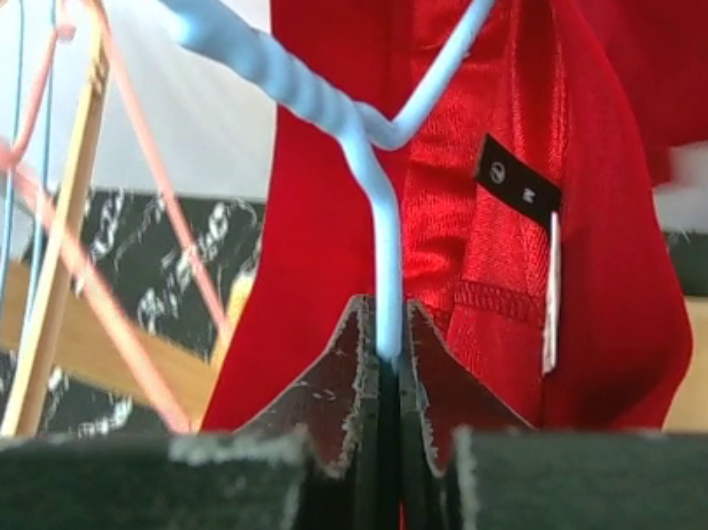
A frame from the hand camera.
[INFO] depth at point (205,121): 671 millimeters
[INFO] depth at point (336,252): 227 millimeters
[INFO] depth at point (210,343): 737 millimeters
[INFO] depth at point (703,285): 586 millimeters
[INFO] depth at point (238,210): 808 millimeters
[INFO] depth at point (385,515): 87 millimeters
[INFO] point (243,271) distance from lens: 765 millimeters
[INFO] Euclidean point (238,210)–point (205,121): 157 millimeters
